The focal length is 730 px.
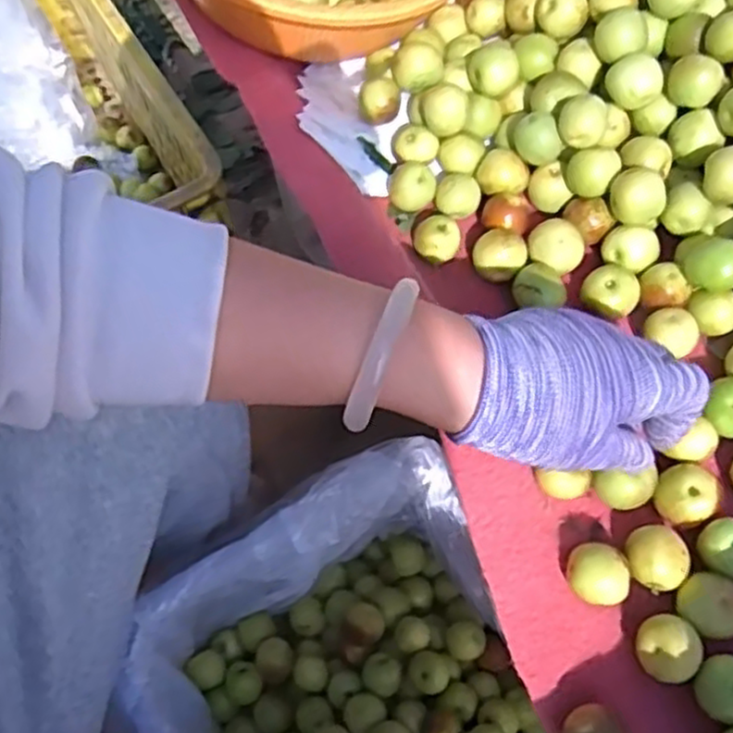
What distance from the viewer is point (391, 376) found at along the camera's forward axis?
320mm

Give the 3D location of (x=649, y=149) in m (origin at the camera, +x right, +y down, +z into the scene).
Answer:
(0.179, -0.137, 0.464)

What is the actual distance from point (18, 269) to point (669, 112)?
41.2 cm

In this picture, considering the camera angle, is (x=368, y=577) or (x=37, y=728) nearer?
(x=37, y=728)

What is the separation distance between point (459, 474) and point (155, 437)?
16.7cm

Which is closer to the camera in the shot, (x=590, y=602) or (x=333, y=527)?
(x=590, y=602)

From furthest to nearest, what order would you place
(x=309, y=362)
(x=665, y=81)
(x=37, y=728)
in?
1. (x=665, y=81)
2. (x=37, y=728)
3. (x=309, y=362)

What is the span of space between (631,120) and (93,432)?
38.7cm

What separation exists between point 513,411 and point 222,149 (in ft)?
2.67

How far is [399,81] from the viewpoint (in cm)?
52.2

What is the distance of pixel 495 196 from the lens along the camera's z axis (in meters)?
0.49

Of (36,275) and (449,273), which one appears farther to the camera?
(449,273)

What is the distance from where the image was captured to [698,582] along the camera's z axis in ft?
1.25

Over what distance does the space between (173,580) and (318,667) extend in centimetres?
15.9

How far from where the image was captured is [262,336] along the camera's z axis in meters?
0.31

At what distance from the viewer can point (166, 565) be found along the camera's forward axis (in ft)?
1.84

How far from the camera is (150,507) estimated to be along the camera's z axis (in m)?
0.42

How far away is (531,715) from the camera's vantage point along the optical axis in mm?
590

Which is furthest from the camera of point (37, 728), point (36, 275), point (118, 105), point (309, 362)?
point (118, 105)

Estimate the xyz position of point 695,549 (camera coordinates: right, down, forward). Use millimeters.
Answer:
(177, 98, 394)

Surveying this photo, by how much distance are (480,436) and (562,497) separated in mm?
114

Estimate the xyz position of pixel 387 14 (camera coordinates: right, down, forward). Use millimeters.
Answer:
(14, -233, 486)

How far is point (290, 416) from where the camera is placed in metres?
0.72
